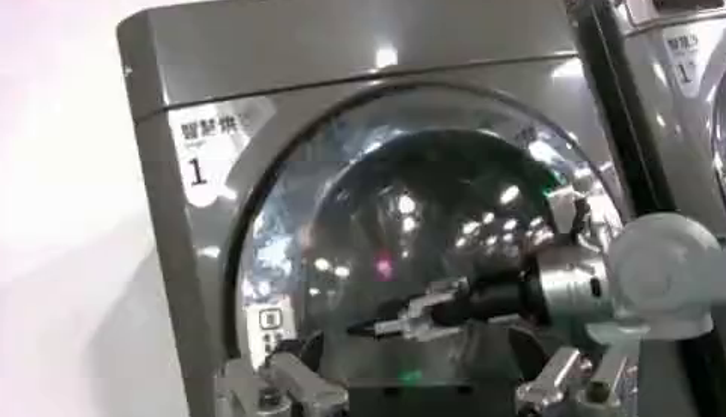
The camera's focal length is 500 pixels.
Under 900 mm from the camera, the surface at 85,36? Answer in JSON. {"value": false}
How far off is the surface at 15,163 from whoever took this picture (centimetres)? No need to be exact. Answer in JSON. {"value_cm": 123}
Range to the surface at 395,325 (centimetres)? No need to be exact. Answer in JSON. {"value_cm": 47}
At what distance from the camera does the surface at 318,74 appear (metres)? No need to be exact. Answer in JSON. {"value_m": 0.64}
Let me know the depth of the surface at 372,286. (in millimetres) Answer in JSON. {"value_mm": 626}
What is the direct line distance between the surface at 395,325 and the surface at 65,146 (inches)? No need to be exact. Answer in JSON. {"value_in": 44}
